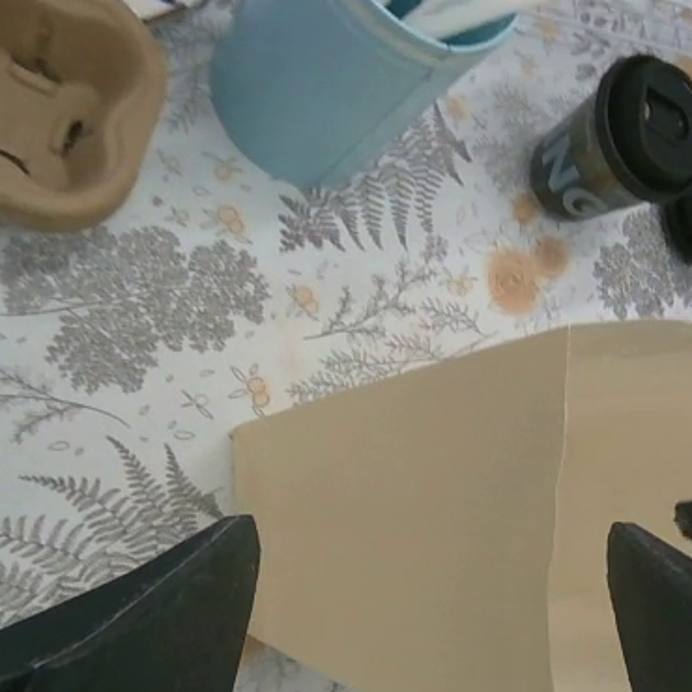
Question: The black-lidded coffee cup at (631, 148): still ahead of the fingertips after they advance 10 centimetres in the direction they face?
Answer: Yes

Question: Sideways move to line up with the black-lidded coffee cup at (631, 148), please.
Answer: 11.4 centimetres right

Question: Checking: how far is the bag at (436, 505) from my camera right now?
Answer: 22.5 centimetres

